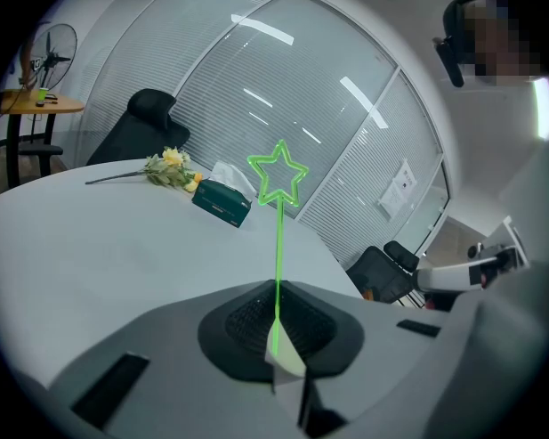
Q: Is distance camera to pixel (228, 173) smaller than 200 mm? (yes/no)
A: No
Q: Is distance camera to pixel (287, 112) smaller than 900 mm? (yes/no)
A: Yes
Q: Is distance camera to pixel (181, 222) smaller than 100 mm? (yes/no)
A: No
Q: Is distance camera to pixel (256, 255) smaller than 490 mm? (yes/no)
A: Yes
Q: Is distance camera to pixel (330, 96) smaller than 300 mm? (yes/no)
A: No
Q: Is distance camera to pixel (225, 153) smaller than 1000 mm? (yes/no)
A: Yes
